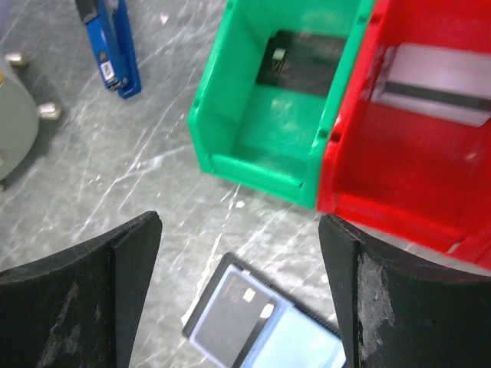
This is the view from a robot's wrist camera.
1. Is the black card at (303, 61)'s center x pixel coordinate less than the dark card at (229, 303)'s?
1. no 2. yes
1
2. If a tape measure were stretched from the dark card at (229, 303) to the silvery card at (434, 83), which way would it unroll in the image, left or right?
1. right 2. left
1
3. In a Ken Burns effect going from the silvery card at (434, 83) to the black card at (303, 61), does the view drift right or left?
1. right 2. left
2
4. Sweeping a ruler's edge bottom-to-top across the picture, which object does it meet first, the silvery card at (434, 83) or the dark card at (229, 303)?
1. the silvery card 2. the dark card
2
